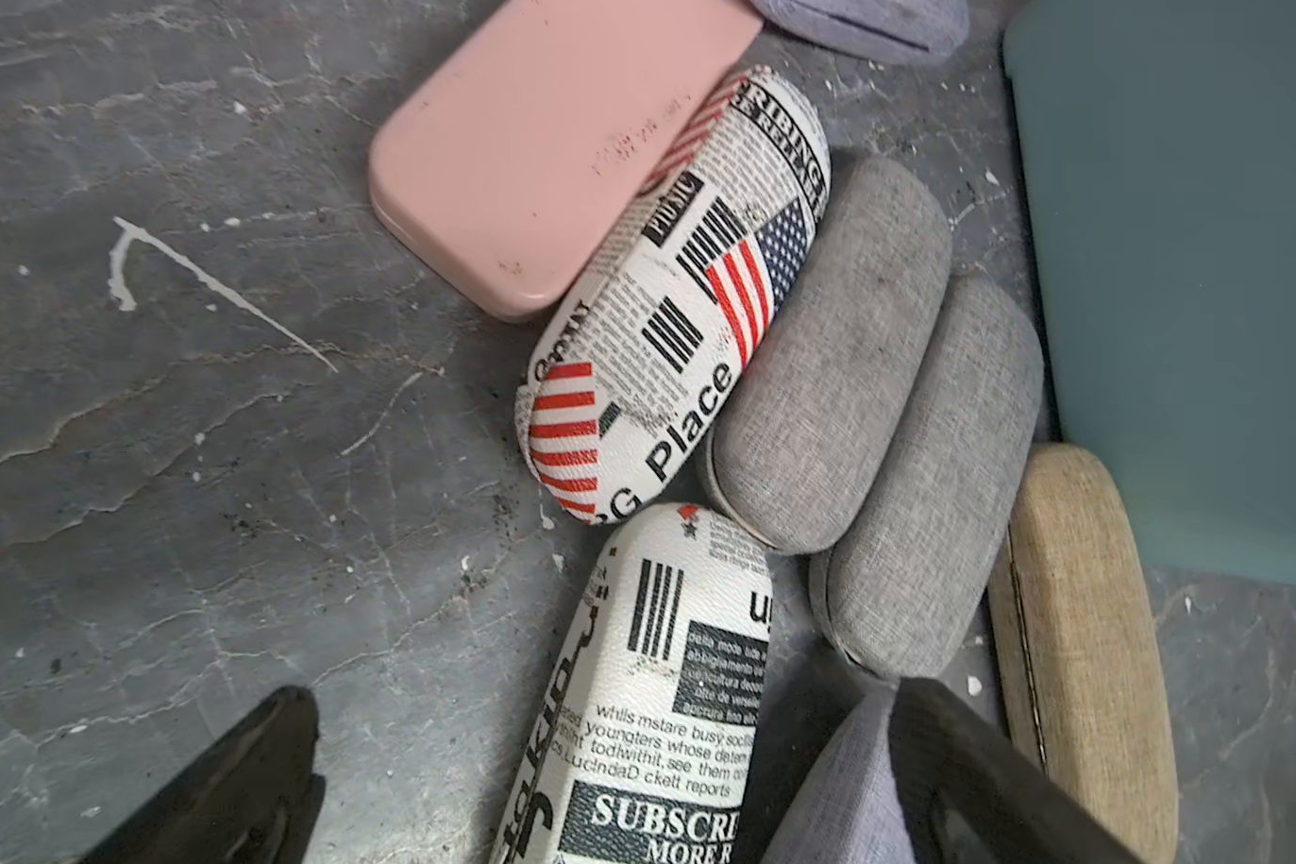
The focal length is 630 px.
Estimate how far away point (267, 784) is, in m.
0.078
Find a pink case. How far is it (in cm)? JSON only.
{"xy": [513, 158], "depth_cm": 19.5}
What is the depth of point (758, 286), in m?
0.212
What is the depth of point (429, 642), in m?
0.190
